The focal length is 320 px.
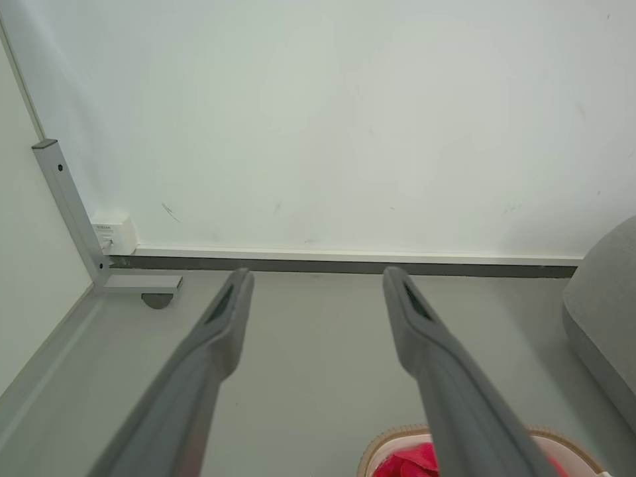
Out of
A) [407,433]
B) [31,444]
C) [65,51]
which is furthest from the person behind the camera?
[65,51]

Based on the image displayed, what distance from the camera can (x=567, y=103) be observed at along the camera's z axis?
25.38 inches

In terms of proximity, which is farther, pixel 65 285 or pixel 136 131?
pixel 136 131

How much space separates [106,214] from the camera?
75.9 cm

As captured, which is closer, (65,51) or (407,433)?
(407,433)

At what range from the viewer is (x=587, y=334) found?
1.875 feet

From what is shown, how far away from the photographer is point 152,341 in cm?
64.9

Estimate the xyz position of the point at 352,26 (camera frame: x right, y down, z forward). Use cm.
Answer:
(6.1, -37.3, 57.9)

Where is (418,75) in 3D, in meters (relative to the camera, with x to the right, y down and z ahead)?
(0.189, -0.306, 0.620)

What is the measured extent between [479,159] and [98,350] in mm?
891

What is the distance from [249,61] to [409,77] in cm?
30.0

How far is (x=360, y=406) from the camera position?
0.553m

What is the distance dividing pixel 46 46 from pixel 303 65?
0.478m

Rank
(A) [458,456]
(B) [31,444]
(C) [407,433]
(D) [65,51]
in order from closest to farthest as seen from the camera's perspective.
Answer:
(A) [458,456], (C) [407,433], (B) [31,444], (D) [65,51]

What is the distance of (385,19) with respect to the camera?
22.57 inches

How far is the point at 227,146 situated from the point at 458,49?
479 mm

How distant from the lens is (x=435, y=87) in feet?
2.070

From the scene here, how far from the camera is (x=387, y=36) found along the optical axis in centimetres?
58.7

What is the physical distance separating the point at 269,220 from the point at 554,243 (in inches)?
28.53

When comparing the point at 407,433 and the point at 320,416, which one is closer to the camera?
the point at 407,433

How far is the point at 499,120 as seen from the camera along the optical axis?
0.664 m

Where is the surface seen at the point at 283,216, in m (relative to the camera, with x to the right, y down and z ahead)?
(-0.083, -0.053, 0.775)

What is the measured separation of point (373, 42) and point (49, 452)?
0.872m
